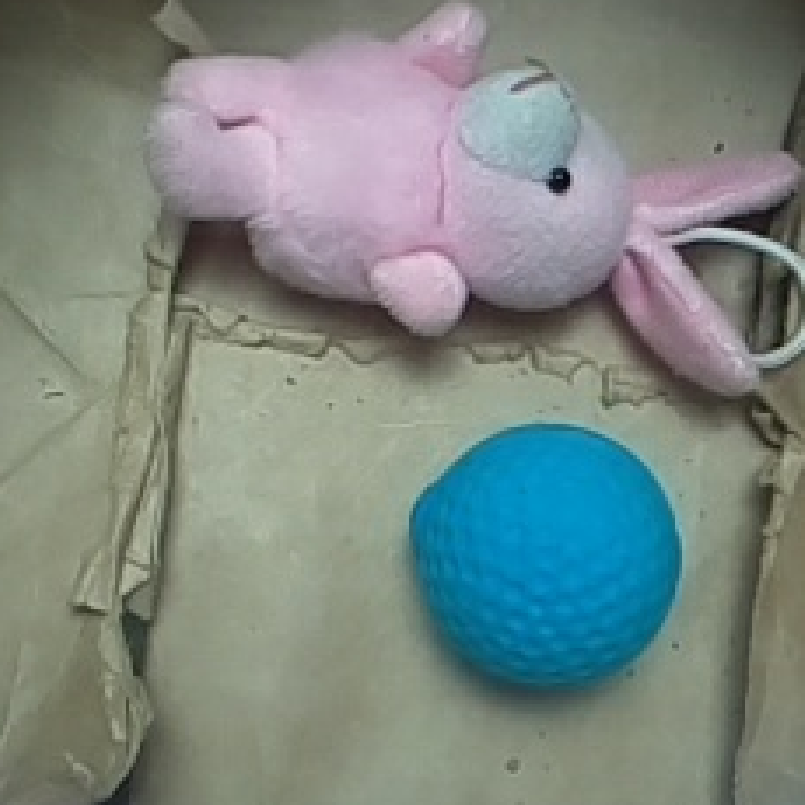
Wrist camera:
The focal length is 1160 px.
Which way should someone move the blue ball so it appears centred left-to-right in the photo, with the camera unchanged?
Left

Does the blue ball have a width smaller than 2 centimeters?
No

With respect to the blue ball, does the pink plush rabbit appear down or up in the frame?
Up

